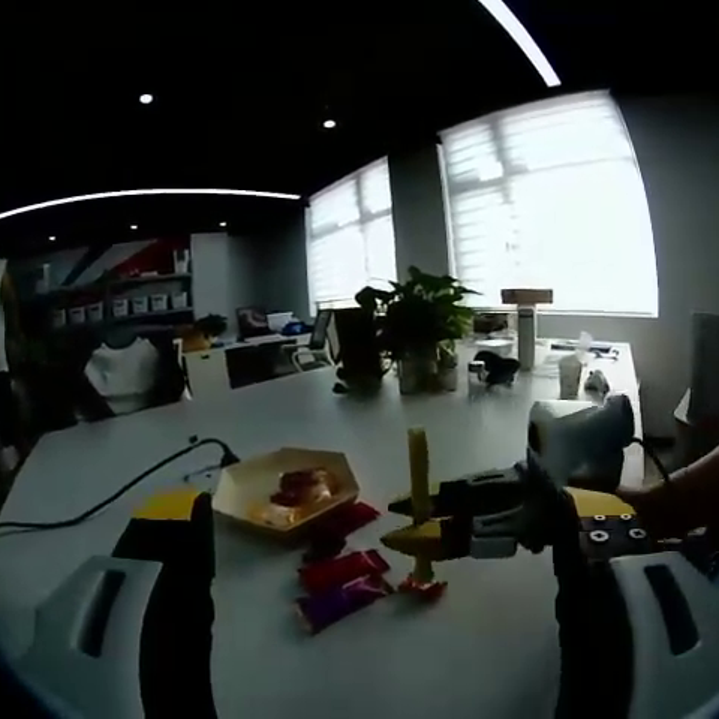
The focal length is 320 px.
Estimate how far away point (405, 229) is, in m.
2.84
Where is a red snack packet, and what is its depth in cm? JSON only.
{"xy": [321, 575], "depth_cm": 24.0}
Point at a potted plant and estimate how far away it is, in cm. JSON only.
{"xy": [424, 313], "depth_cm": 89.7}
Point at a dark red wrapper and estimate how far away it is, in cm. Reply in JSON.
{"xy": [321, 610], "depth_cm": 19.8}
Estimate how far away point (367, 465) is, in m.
0.49
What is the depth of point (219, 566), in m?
0.25
